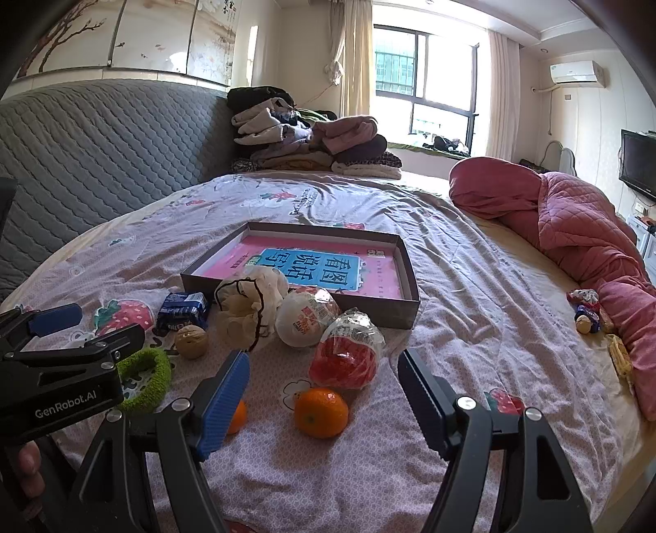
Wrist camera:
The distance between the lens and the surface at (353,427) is 17.4 cm.
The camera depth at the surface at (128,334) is 12.2 cm.
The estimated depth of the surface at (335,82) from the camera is 206.7 cm.
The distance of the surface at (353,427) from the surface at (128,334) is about 17.5 cm.
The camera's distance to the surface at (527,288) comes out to 35.8 cm.
